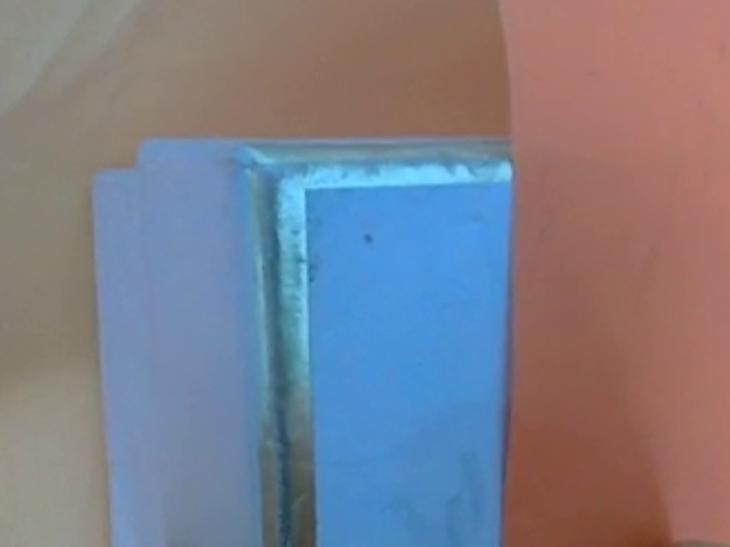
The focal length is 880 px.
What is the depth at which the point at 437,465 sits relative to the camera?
0.236 feet

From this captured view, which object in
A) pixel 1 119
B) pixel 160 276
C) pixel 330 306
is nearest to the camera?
pixel 330 306

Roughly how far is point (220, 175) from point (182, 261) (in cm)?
1.4

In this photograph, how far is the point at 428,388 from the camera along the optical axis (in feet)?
0.232

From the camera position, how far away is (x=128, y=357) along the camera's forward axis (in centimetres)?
11.9

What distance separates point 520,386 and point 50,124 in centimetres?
7.8

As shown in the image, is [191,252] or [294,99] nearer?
[191,252]

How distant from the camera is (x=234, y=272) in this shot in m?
0.067

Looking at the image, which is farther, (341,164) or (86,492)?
(86,492)

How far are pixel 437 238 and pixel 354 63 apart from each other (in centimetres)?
7.7

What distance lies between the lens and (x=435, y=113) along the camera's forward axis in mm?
148

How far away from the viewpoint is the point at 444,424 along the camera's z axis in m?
0.072

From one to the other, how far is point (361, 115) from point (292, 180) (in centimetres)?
8.1

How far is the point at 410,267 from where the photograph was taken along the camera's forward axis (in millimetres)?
68

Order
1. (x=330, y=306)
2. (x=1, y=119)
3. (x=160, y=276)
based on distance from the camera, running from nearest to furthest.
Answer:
(x=330, y=306) → (x=160, y=276) → (x=1, y=119)

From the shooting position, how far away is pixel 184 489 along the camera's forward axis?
8.5cm

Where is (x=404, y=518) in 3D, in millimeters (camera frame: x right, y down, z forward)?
(3, 20, 71)

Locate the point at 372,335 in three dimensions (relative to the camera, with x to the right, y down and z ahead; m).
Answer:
(0.001, 0.005, 0.067)

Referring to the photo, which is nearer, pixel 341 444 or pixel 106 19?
pixel 341 444

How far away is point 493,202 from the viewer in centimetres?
7.2

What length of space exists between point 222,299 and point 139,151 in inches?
2.32

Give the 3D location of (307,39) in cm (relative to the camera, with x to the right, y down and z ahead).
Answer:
(-0.9, -3.6, 13.6)
